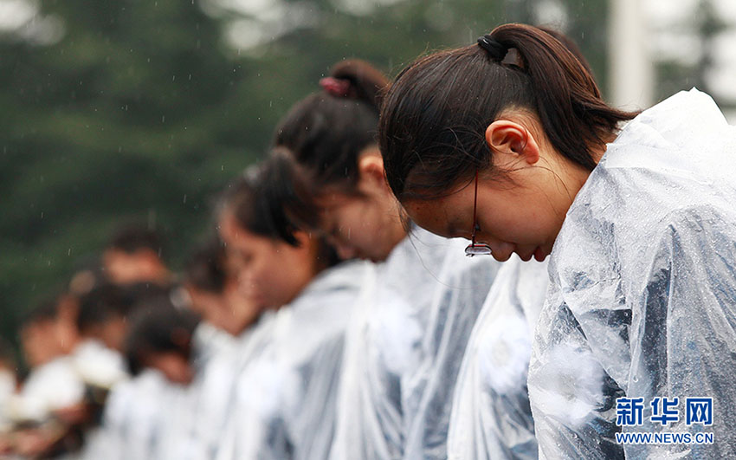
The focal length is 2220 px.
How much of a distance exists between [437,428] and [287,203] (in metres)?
0.92

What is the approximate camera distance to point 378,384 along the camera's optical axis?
17.7ft

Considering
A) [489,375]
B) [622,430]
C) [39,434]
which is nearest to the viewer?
[622,430]

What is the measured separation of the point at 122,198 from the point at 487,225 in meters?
28.7

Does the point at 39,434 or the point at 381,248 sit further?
the point at 39,434

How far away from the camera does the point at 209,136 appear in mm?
30609

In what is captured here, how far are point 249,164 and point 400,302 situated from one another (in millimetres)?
23164

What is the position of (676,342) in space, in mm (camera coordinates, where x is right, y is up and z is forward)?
(387, -141, 2777)

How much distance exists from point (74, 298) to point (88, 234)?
17372 millimetres

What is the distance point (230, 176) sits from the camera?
2819 cm

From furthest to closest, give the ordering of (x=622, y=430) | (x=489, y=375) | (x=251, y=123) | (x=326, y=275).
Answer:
1. (x=251, y=123)
2. (x=326, y=275)
3. (x=489, y=375)
4. (x=622, y=430)

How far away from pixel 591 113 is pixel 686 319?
65 centimetres

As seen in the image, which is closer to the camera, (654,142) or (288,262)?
(654,142)

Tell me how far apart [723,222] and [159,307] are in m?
7.52

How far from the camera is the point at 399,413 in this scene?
17.7 feet

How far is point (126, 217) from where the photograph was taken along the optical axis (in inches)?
1234

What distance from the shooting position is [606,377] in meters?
3.04

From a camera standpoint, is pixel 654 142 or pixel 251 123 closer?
pixel 654 142

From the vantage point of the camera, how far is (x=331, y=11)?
1225 inches

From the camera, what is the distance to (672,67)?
24.7 metres

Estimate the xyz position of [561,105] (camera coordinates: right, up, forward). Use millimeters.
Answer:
(289, 186, 3311)

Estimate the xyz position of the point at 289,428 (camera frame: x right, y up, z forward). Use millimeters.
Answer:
(-233, -589, 6586)

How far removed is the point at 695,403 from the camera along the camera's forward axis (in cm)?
277
